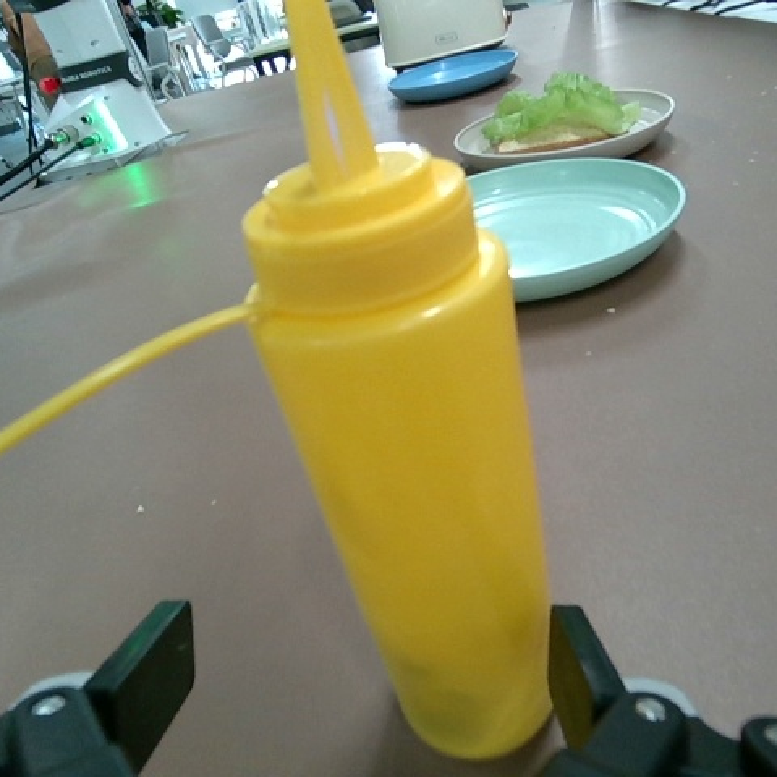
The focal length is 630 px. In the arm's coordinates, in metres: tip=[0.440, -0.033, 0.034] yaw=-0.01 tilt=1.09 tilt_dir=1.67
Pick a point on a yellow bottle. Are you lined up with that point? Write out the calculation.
Yellow bottle: at (384, 319)
Where the gripper would land if lowered vertically: (411, 696)
Offset right in the image: about 0.027 m, ignoring height (the point only appears left of the landing spot because of the viewpoint)
Offset up in the image: about -0.018 m, ignoring height (the point only appears above the landing spot because of the viewpoint)
Image right, in the arm's axes = (cos(yaw), sin(yaw)) = (cos(-0.01), sin(-0.01)) = (1.000, -0.010)
Image up, in the arm's axes = (-sin(yaw), cos(yaw)) = (0.010, 1.000)
Move = offset right * image right + offset up * image up = 0.027 * (1.000, -0.010) + (-0.018) * (0.010, 1.000) = (0.027, -0.018) m
Goal = tip + move = (0.440, -0.033) + (0.027, -0.018) = (0.467, -0.051) m
Length of the move = sqrt(0.027^2 + (-0.018)^2) = 0.032 m
Lined up (within 0.02 m)? 0.032 >= 0.02, so no
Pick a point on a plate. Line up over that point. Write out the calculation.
Plate: at (573, 219)
Where the gripper would land if lowered vertically: (411, 696)
Offset right in the image: about 0.120 m
Offset up in the image: about 0.320 m
Image right, in the arm's axes = (cos(yaw), sin(yaw)) = (cos(-0.01), sin(-0.01)) = (1.000, -0.010)
Image up, in the arm's axes = (-sin(yaw), cos(yaw)) = (0.010, 1.000)
Move = offset right * image right + offset up * image up = 0.120 * (1.000, -0.010) + 0.320 * (0.010, 1.000) = (0.123, 0.319) m
Goal = tip + move = (0.440, -0.033) + (0.123, 0.319) = (0.563, 0.286) m
Length of the move = sqrt(0.123^2 + 0.319^2) = 0.342 m
Already lined up (within 0.02 m)? 0.342 >= 0.02, so no
